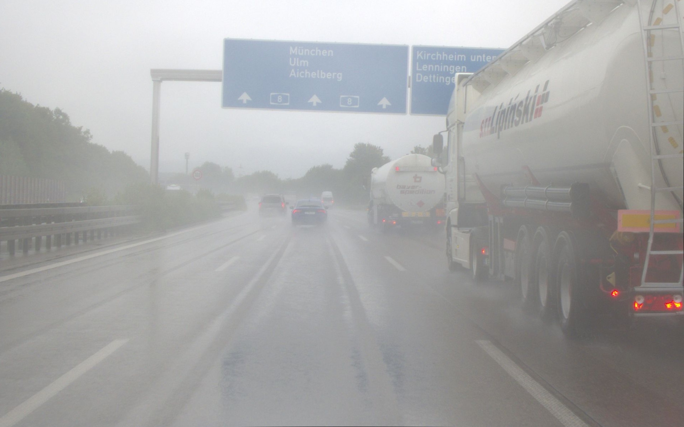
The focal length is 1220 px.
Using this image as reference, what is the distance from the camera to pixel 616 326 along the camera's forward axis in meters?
9.95

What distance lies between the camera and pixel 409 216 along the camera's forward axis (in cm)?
4831

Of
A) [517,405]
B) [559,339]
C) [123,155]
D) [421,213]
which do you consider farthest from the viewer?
[123,155]

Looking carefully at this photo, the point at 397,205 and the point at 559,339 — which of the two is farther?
the point at 397,205

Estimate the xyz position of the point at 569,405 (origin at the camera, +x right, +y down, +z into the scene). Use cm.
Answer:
(186, 158, 989)

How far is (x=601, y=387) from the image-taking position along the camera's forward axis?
9868mm

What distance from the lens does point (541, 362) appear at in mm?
9972

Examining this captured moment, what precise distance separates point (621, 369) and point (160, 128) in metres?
56.8

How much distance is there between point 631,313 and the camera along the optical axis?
999cm

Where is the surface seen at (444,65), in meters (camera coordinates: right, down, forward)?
(5.65, -7.70, 65.86)

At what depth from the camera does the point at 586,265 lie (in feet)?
32.8

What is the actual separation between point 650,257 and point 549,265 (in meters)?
0.82

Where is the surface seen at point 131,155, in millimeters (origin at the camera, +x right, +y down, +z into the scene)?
(-11095, -2833, 65072)

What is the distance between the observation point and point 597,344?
992 cm

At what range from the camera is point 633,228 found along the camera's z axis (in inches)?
395

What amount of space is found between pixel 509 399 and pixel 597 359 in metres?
0.78

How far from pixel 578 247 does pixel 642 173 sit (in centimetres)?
82

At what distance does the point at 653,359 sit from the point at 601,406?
57 centimetres

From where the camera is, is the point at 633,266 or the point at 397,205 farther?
the point at 397,205

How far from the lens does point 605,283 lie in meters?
10.1

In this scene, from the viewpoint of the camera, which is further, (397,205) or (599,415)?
(397,205)

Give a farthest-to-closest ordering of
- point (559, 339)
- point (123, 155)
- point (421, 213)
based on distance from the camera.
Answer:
1. point (123, 155)
2. point (421, 213)
3. point (559, 339)

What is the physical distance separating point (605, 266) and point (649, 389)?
1.04 meters
